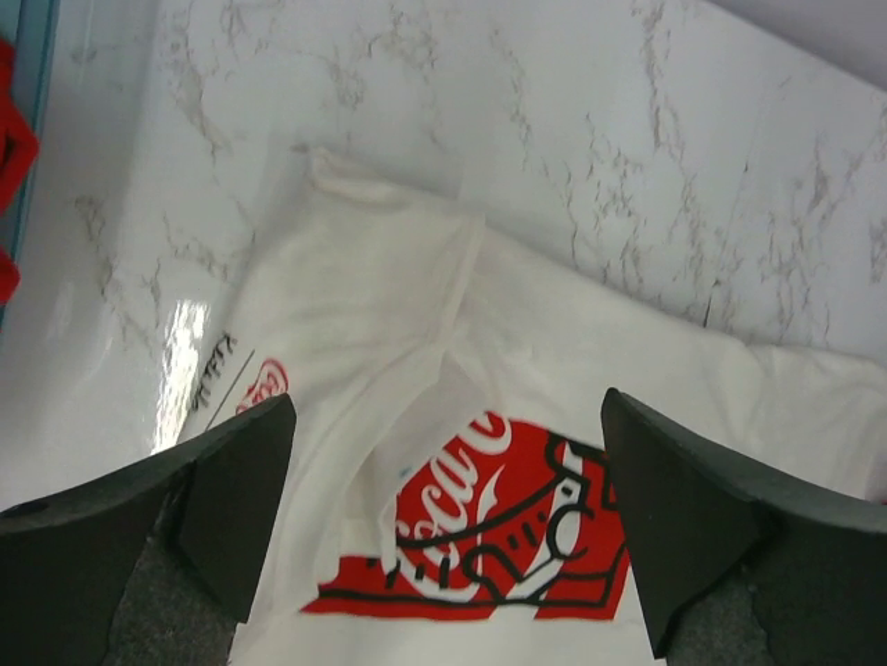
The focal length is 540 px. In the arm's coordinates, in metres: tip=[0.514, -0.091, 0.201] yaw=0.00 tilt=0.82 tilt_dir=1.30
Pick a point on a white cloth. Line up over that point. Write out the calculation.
White cloth: pixel (405, 319)
Where the gripper would land: (362, 338)
Offset right in the image ≈ 0.025 m
Offset up in the image ≈ 0.011 m
Image right, in the arm's axes = (cos(yaw), sin(yaw)) = (cos(0.00), sin(0.00)) = (1.000, 0.000)
Image up, in the arm's axes = (-sin(yaw), cos(yaw)) = (0.000, 1.000)
Move = offset right · image right + offset up · image up = 0.025 · (1.000, 0.000) + 0.011 · (0.000, 1.000) = (0.025, 0.011) m
Target = tip + move = (0.514, -0.091) + (0.025, 0.011) = (0.539, -0.080) m
Length of the move = √(0.025² + 0.011²) = 0.027 m
Lined up before moving (within 0.02 m)? 0.027 ≥ 0.02, so no
